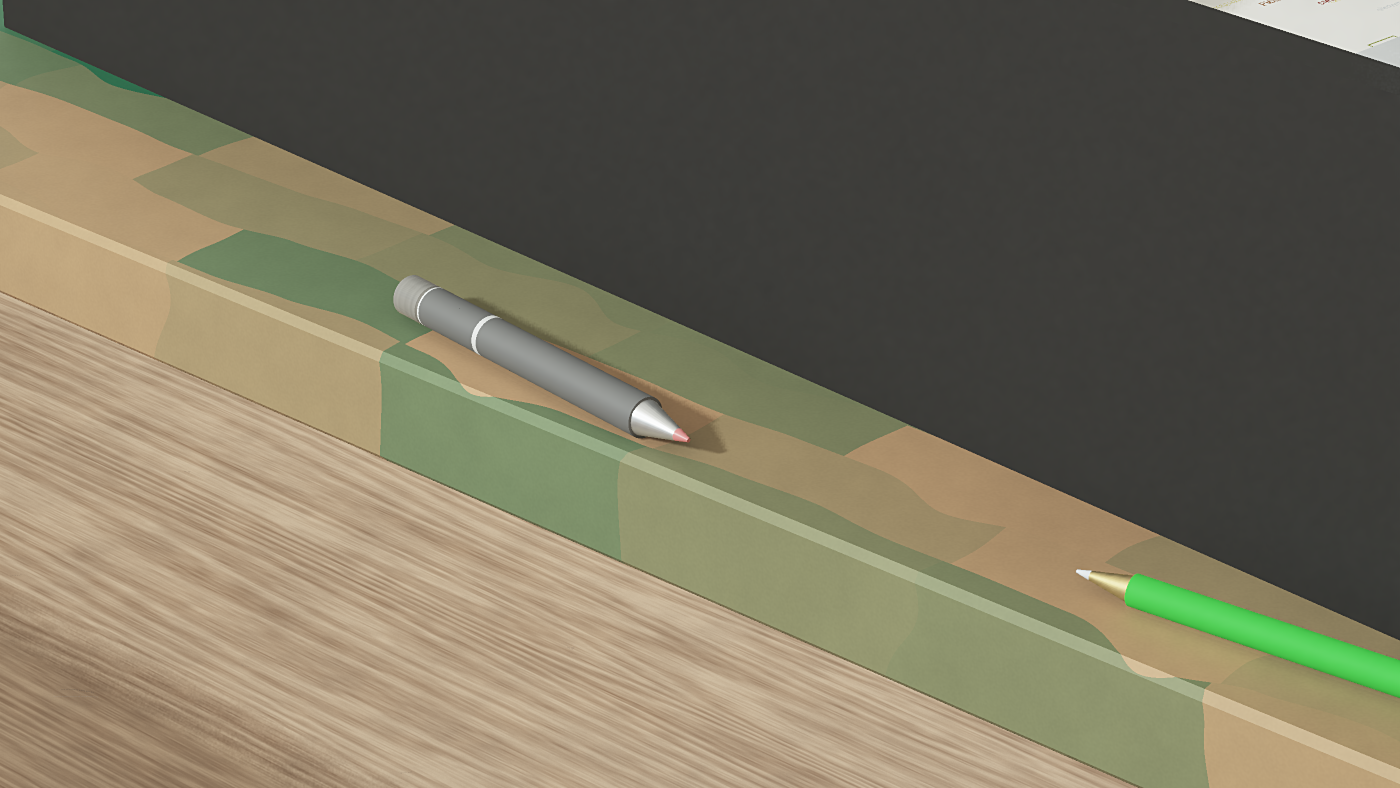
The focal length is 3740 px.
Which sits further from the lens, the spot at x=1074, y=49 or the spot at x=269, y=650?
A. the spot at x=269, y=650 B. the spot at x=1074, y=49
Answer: A
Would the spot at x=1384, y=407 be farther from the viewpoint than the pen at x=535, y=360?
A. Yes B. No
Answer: B
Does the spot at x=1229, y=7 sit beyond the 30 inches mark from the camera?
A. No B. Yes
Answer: B
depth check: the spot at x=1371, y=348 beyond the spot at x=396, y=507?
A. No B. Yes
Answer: A
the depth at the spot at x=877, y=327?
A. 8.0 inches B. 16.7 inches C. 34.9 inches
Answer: C
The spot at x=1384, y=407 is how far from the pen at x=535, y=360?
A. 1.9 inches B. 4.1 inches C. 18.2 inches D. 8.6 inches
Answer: D
